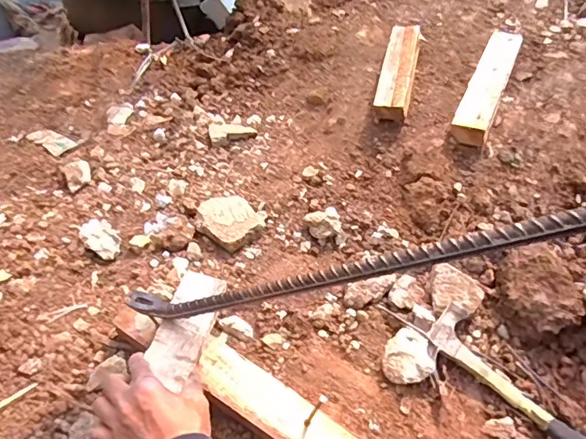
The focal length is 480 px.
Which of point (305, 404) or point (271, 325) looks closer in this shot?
point (305, 404)

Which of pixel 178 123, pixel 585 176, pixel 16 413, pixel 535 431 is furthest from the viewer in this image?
pixel 178 123

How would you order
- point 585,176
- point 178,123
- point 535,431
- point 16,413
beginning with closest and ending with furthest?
point 16,413 < point 535,431 < point 585,176 < point 178,123

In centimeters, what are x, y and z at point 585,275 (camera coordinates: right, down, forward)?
(45.0, 8.6, 73.7)

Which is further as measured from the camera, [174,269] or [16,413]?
[174,269]

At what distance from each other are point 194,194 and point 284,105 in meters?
0.295

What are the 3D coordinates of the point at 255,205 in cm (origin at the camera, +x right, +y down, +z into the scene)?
(-6.3, -2.3, 79.7)

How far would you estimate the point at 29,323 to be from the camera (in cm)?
62.8

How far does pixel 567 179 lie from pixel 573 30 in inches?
16.23

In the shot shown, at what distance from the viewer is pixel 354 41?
1.036m

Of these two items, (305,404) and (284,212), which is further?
(284,212)

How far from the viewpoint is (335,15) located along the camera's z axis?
1082 mm

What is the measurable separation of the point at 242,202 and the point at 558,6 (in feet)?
2.760

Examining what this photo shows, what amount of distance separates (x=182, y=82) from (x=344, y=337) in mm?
699

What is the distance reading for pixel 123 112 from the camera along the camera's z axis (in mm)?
989

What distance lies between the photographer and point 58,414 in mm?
553

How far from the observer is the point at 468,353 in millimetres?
661

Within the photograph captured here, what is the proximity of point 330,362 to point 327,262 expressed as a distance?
6.73 inches

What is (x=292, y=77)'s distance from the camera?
3.351 feet

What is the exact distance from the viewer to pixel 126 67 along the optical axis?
3.769ft

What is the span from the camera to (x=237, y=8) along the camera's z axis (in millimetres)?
1224

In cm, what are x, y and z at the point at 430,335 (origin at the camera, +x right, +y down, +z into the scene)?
(18.9, 15.9, 65.7)

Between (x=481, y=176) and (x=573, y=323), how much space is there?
0.868 feet
